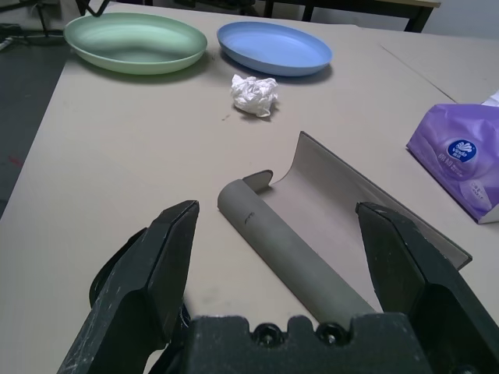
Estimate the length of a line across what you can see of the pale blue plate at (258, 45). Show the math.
Real size ≈ 17.9 cm
Opposite edges: (218, 38), (330, 60)
Apparent size = √((330 - 218)² + (60 - 38)²) = 114 px
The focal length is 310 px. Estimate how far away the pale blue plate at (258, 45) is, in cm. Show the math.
Depth = focal length · real size / apparent size = 310 · 17.9 / 114 = 48.7 cm
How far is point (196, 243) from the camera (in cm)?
22.4
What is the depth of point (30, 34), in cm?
214.7
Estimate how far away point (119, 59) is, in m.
0.408
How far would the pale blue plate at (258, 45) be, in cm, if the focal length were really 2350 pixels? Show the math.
Depth = focal length · real size / apparent size = 2350 · 17.9 / 114 = 369.0 cm
